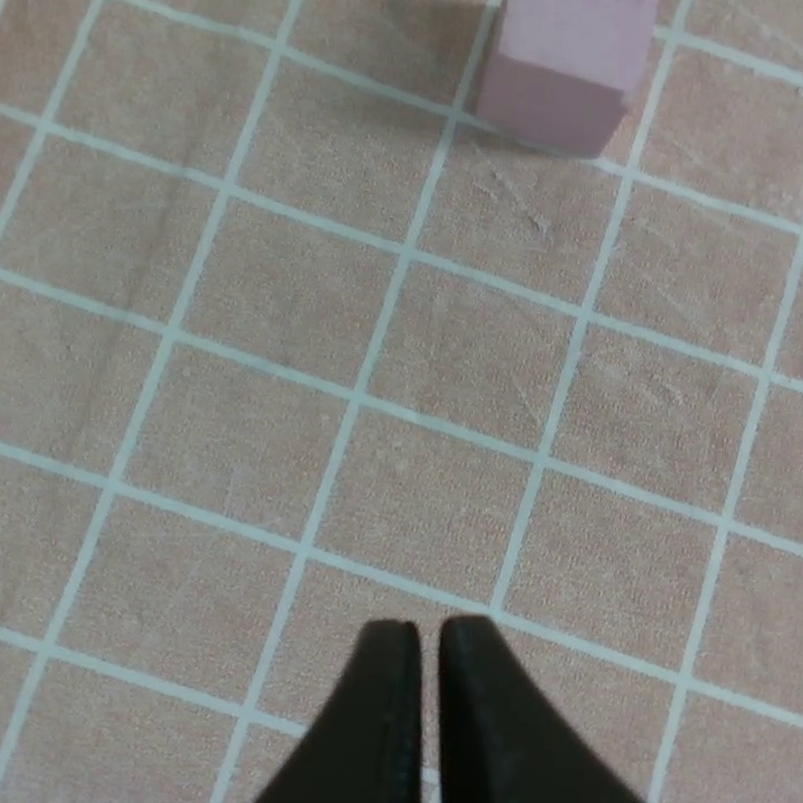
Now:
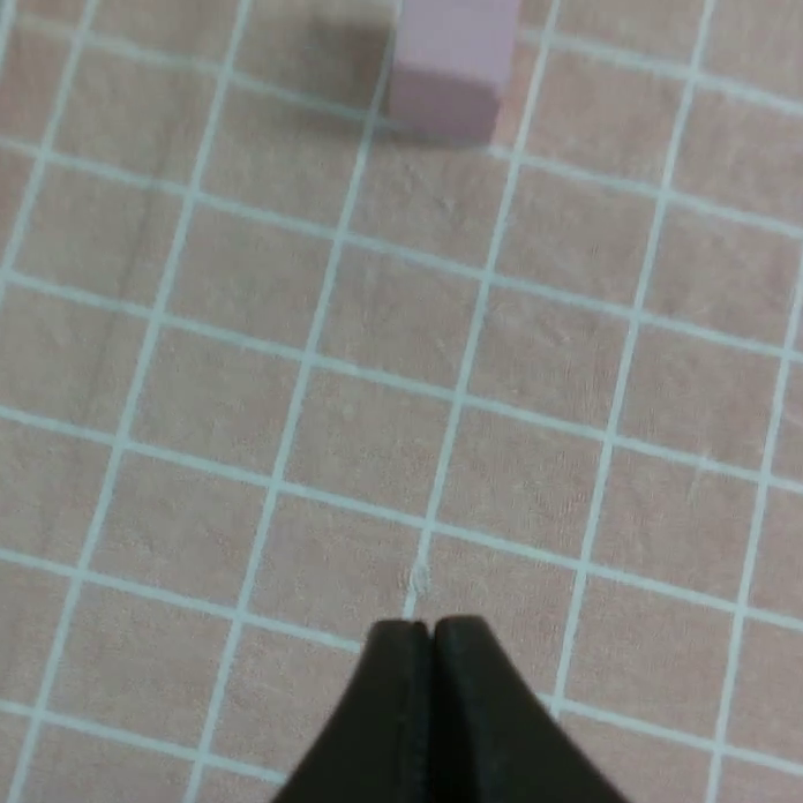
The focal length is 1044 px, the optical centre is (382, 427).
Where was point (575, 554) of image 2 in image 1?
[674, 664]
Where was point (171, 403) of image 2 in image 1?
[181, 440]
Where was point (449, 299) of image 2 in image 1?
[536, 338]
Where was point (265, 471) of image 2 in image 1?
[293, 533]
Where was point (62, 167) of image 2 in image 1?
[67, 143]
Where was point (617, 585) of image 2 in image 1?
[724, 707]
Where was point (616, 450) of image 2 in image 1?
[732, 539]
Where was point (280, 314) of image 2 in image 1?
[326, 340]
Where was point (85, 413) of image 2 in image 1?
[72, 446]
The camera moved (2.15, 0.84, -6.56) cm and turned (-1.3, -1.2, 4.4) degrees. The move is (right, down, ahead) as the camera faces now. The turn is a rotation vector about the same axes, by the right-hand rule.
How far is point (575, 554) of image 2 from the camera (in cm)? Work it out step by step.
In image 1: (674, 664)
Lens distortion: small
With the camera's turn undone = (674, 664) rotated by (1.3, 1.2, -4.4) degrees = (713, 617)
Disparity in x = 713 - 575 = 138 px
Pixels from centre = 713 - 382 = 331 px
Depth = (focal length * move right - pixels from centre * move ahead) / disparity = (1044 * 2.15 - 331 * (-6.56)) / 138 = (2244.6 - (-2171.36)) / 138 = 4415.96 / 138 = 32.0 cm
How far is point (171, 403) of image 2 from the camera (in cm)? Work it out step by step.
In image 1: (181, 440)
Lens distortion: small
With the camera's turn undone = (181, 440) rotated by (1.3, 1.2, -4.4) degrees = (204, 431)
Disparity in x = 204 - 171 = 33 px
Pixels from centre = 204 - 382 = -178 px
Depth = (focal length * move right - pixels from centre * move ahead) / disparity = (1044 * 2.15 - (-178) * (-6.56)) / 33 = (2244.6 - 1167.68) / 33 = 1076.92 / 33 = 32.6 cm
